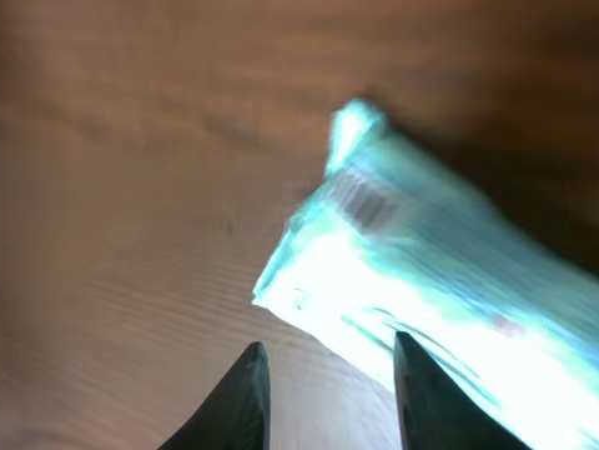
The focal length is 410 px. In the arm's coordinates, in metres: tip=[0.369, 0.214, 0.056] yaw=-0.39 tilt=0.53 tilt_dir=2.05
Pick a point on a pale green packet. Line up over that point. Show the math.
Pale green packet: at (401, 256)
Where the gripper would land: (371, 317)
Offset right in the image ≈ 0.010 m
Offset up in the image ≈ 0.021 m
Image right, in the arm's axes = (cos(yaw), sin(yaw)) = (cos(-0.39), sin(-0.39)) = (0.925, -0.380)
Image up, in the arm's axes = (-sin(yaw), cos(yaw)) = (0.380, 0.925)
Move = offset right × image right + offset up × image up = 0.010 × (0.925, -0.380) + 0.021 × (0.380, 0.925) = (0.017, 0.016) m
Goal = tip + move = (0.369, 0.214) + (0.017, 0.016) = (0.386, 0.230) m
Length of the move = √(0.017² + 0.016²) = 0.023 m
Lined up already (within 0.02 m)? 0.023 ≥ 0.02, so no
